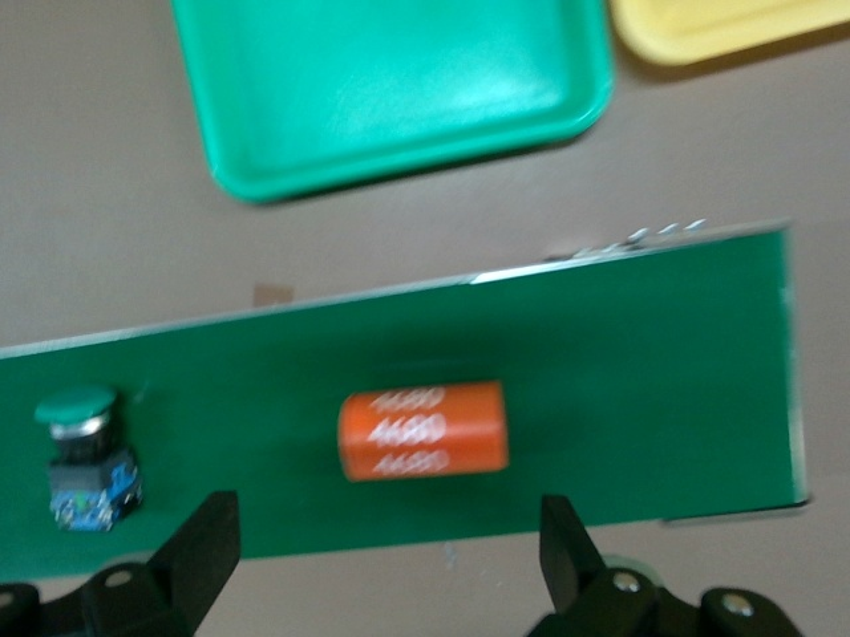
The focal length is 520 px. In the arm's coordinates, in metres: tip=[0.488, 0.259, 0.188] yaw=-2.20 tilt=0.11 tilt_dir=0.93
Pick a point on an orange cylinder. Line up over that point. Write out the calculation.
Orange cylinder: at (441, 430)
Where the gripper would land: (425, 419)
Error right in the image ≈ 0.008 m
Error up in the image ≈ -0.004 m
Image right, in the arm's axes = (cos(yaw), sin(yaw)) = (cos(-2.20), sin(-2.20)) = (-0.589, -0.808)
Image up, in the arm's axes = (-sin(yaw), cos(yaw)) = (0.808, -0.589)
Move = error right · image right + error up · image up = 0.008 · (-0.589, -0.808) + (-0.004) · (0.808, -0.589) = (-0.008, -0.004) m
Goal = tip + move = (0.488, 0.259) + (-0.008, -0.004) = (0.480, 0.255) m
Distance to move = √((-0.008)² + (-0.004)²) = 0.009 m
Lined up before the move (within 0.02 m)? 0.009 < 0.02, so yes
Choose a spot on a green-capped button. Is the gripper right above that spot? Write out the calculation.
Green-capped button: at (81, 404)
Where the gripper would land: (425, 419)
Error right in the image ≈ -0.209 m
Error up in the image ≈ -0.002 m
Image right, in the arm's axes = (cos(yaw), sin(yaw)) = (cos(-2.20), sin(-2.20)) = (-0.589, -0.808)
Image up, in the arm's axes = (-sin(yaw), cos(yaw)) = (0.808, -0.589)
Move = error right · image right + error up · image up = -0.209 · (-0.589, -0.808) + (-0.002) · (0.808, -0.589) = (0.121, 0.170) m
Goal = tip + move = (0.488, 0.259) + (0.121, 0.170) = (0.609, 0.429) m
Distance to move = √(0.121² + 0.170²) = 0.209 m
Lined up (within 0.02 m)? 0.209 ≥ 0.02, so no
